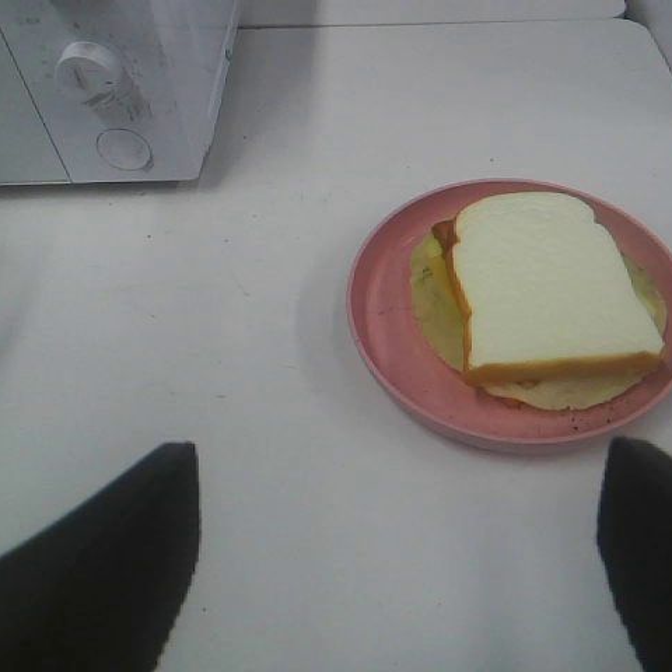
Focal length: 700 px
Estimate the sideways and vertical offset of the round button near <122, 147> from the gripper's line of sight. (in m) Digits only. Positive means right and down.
[-0.18, 0.00]
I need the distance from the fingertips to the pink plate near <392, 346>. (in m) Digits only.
0.31
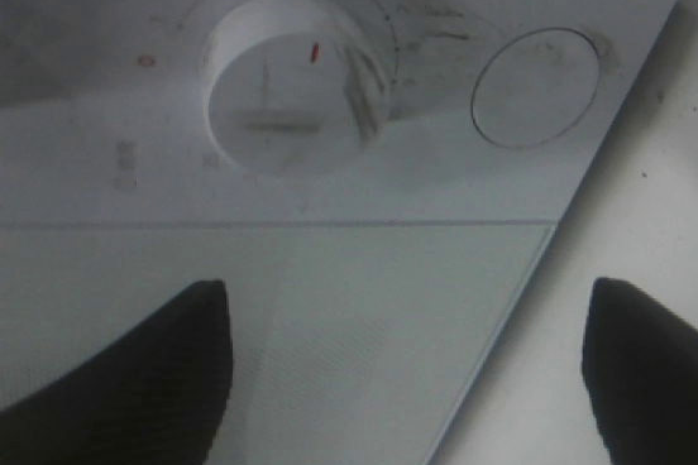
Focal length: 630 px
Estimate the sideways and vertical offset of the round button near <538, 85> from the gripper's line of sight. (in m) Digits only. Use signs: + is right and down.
[0.03, -0.03]
